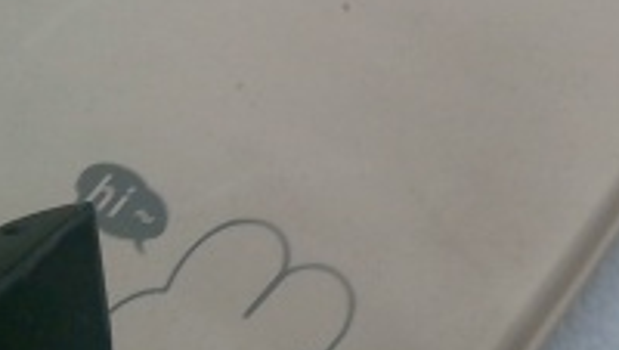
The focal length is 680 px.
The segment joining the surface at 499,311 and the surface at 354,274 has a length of 3.9 centimetres.
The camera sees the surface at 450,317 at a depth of 16.8 centimetres.
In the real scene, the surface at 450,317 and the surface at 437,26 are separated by 9.5 centimetres, point to point.
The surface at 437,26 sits 21.2 centimetres from the camera.
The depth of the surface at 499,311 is 16.7 centimetres.
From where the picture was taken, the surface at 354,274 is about 17.7 centimetres away.
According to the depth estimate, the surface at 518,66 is 20.1 centimetres from the camera.
